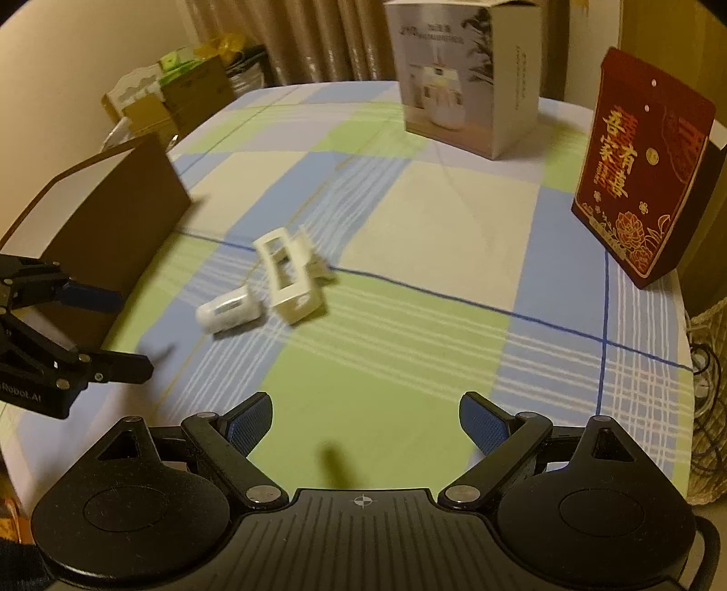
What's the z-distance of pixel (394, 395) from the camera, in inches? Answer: Roughly 8 inches from the viewpoint.
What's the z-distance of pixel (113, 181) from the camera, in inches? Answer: Roughly 10 inches from the viewpoint.
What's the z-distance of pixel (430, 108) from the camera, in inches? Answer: Roughly 14 inches from the viewpoint.
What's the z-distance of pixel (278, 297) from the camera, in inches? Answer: Roughly 10 inches from the viewpoint.
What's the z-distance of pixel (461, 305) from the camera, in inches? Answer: Roughly 9 inches from the viewpoint.
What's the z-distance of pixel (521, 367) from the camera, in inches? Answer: Roughly 8 inches from the viewpoint.
